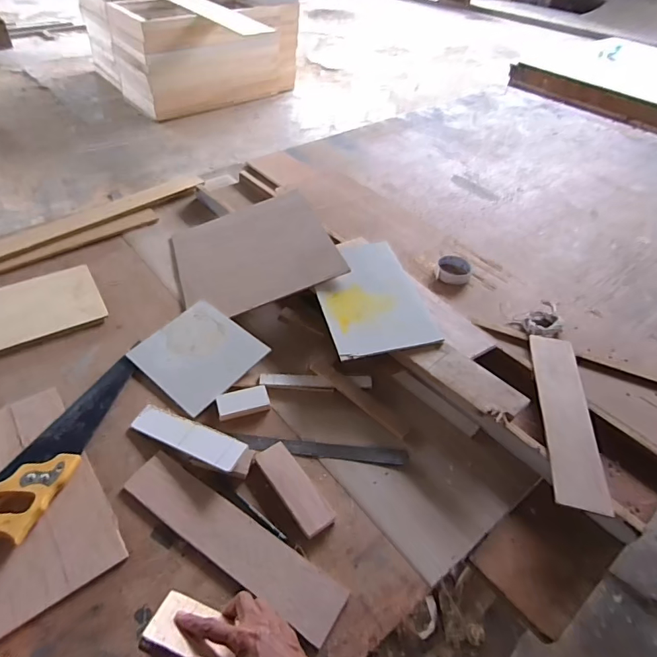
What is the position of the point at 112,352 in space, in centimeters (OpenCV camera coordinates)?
(-43.2, 4.8, 83.0)

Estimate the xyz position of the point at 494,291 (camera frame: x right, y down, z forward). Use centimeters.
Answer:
(37.5, -8.5, 105.7)

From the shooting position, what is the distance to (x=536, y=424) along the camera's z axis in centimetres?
79.5

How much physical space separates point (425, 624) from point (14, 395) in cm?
123.3

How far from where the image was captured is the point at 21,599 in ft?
1.674

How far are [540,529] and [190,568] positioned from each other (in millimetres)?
506

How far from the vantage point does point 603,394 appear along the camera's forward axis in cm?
86.2

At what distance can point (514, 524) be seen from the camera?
0.685 m

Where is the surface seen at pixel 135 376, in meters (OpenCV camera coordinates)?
(-0.366, 0.090, 0.791)

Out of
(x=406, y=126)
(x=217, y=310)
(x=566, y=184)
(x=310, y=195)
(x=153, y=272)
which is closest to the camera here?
(x=217, y=310)

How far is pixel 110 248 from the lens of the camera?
41.62 inches

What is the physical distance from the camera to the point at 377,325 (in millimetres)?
865

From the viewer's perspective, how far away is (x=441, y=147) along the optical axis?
5.828ft

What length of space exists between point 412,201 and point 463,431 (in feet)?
2.654

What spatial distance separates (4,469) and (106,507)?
17.0 centimetres

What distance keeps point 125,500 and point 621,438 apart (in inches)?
31.49

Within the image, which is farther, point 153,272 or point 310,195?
point 310,195

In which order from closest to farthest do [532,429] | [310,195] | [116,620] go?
1. [116,620]
2. [532,429]
3. [310,195]

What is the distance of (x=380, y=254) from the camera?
3.316ft

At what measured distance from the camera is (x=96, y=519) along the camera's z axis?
0.590 metres

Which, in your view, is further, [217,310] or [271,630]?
[217,310]

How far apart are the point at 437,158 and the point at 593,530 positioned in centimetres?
137.9

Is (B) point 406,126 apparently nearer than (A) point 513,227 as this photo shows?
No
